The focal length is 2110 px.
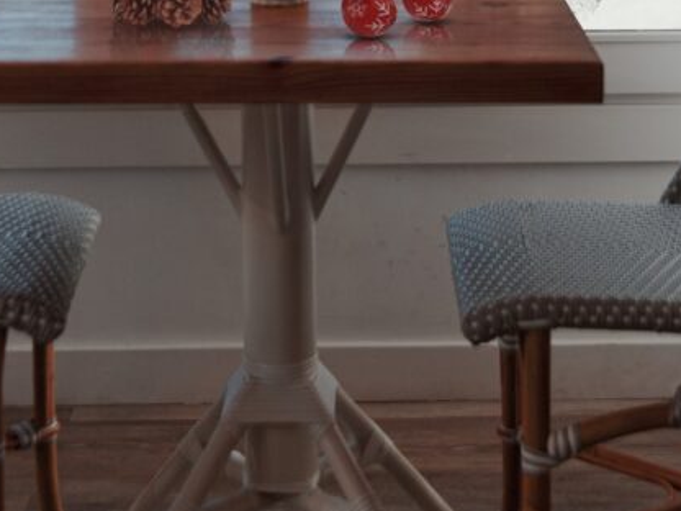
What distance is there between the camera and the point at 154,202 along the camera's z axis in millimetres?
3536

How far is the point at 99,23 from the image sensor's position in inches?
95.1

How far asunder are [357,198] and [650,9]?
23.0 inches

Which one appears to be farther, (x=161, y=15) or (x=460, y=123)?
(x=460, y=123)

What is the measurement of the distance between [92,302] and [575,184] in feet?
2.74

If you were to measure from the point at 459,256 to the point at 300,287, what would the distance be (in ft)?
0.65

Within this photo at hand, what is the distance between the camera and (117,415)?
351cm

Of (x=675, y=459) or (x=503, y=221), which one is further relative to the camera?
(x=675, y=459)

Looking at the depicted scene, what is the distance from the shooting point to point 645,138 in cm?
352

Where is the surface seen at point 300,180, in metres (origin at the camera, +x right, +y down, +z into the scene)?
(-0.05, -0.09, 2.56)

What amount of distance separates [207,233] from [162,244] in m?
0.08

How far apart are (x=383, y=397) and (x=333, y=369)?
10 cm

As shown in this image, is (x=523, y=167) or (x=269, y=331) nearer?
(x=269, y=331)

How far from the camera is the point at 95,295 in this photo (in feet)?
11.7

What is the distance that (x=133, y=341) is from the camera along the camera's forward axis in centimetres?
357

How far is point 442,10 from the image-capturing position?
2.41 m

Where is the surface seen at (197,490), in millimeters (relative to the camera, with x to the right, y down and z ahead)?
(-166, 273, 2453)

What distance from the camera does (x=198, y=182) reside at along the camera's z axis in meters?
3.53

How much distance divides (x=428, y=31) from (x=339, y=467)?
0.52 metres

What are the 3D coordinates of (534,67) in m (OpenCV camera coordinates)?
(0.19, -0.19, 2.09)

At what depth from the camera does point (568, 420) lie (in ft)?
11.4
